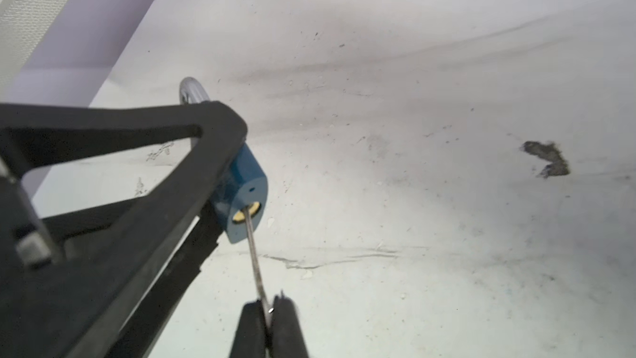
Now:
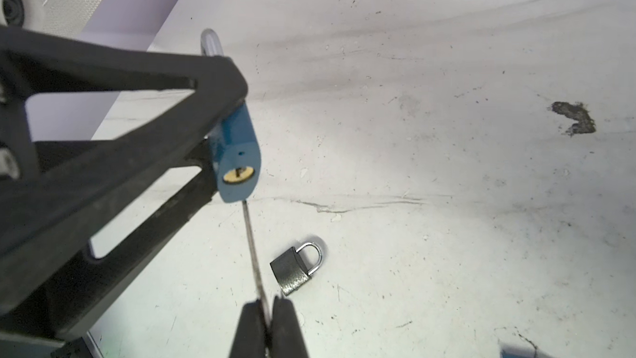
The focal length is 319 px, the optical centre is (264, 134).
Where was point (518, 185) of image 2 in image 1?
[496, 234]
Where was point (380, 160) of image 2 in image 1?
[351, 208]
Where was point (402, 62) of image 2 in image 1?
[368, 99]
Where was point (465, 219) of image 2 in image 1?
[443, 274]
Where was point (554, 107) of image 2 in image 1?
[526, 147]
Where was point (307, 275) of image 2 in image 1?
hidden
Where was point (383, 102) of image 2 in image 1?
[351, 143]
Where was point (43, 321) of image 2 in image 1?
moved
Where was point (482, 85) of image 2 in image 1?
[452, 124]
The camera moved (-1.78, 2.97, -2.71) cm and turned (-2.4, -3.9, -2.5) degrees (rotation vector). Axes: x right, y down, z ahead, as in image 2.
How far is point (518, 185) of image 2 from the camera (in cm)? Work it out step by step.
Match in image 1: (496, 234)
Lens distortion: small, but non-square pixels can throw off triangulation
Estimated depth ≈ 25.5 cm
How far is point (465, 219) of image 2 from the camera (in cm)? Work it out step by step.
Match in image 1: (443, 274)
Lens distortion: small, but non-square pixels can throw off triangulation
Estimated depth ≈ 26.2 cm
